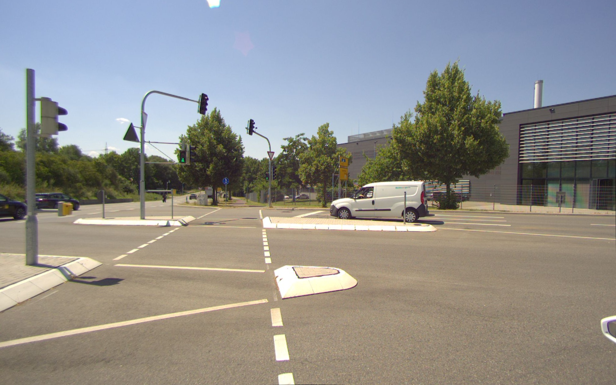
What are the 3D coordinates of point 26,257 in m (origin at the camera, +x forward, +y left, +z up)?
(5.33, 4.80, -1.01)

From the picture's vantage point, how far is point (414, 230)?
11.3m

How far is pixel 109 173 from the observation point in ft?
221

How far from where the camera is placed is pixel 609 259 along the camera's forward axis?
6.83 meters

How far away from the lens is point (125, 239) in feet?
29.6

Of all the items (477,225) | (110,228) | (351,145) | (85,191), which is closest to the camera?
(110,228)

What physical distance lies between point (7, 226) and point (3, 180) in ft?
123

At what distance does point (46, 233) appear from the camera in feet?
32.2

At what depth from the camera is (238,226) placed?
11800 millimetres

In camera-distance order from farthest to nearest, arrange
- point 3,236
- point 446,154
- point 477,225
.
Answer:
1. point 446,154
2. point 477,225
3. point 3,236

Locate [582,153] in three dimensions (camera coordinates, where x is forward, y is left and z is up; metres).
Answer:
(37.62, -32.36, 4.71)

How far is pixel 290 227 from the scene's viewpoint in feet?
38.7

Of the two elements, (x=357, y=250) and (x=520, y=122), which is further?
(x=520, y=122)

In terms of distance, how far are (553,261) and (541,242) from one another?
280 cm

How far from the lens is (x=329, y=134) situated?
99.5 ft

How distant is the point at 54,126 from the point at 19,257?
2412mm

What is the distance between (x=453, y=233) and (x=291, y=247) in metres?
5.93

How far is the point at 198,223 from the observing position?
12.6 meters

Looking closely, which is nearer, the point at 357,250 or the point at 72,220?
the point at 357,250

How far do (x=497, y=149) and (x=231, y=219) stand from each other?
1774cm

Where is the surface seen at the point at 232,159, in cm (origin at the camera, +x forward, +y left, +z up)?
(3750, 924, 403)

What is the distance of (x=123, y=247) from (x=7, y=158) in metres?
46.6

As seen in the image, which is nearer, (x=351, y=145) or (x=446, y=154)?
(x=446, y=154)
